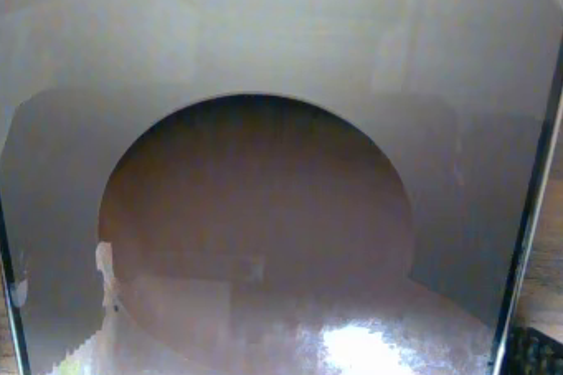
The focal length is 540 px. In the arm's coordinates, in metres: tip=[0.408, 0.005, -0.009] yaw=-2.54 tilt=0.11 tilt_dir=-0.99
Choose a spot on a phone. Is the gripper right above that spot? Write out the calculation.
Phone: at (269, 42)
Spot straight below the gripper: (241, 355)
Error right in the picture: about 0.004 m
Error up in the picture: about 0.055 m
Picture right, in the arm's axes = (cos(yaw), sin(yaw)) = (cos(-2.54), sin(-2.54)) = (-0.824, -0.566)
Picture up, in the arm's axes = (-sin(yaw), cos(yaw)) = (0.566, -0.824)
Move = error right * picture right + error up * picture up = 0.004 * (-0.824, -0.566) + 0.055 * (0.566, -0.824) = (0.028, -0.048) m
Target = tip + move = (0.408, 0.005) + (0.028, -0.048) = (0.436, -0.043) m
Length of the move = sqrt(0.028^2 + (-0.048)^2) = 0.056 m
Lined up (within 0.02 m)? 0.056 >= 0.02, so no
